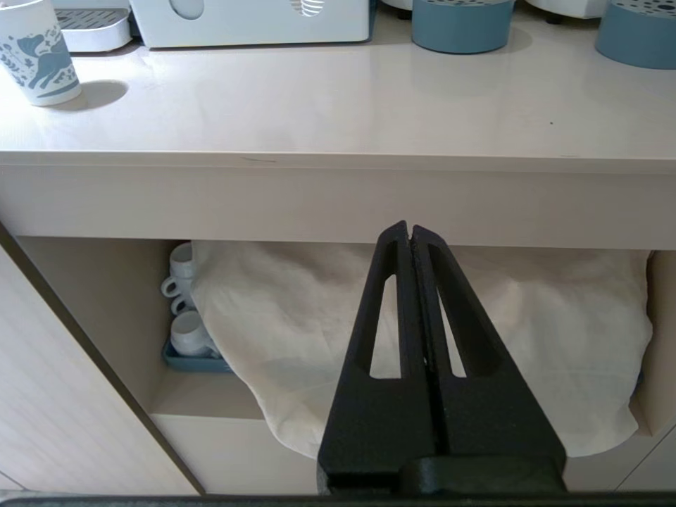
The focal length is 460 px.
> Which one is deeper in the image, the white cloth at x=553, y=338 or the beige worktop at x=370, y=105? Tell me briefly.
Probably the white cloth.
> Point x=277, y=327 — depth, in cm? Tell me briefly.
Point x=277, y=327 sits about 71.8 cm away.
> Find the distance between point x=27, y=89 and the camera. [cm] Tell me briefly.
It's about 47.4 cm away.
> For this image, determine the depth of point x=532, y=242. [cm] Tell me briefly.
It's about 42.0 cm away.
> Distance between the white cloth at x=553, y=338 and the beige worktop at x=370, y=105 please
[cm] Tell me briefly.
It's about 44.1 cm.
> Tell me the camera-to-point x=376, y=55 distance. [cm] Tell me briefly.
I'd say 53.8 cm.
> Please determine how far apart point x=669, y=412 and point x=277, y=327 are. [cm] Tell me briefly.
59.5 cm
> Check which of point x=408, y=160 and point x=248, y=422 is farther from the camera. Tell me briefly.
I think point x=248, y=422.
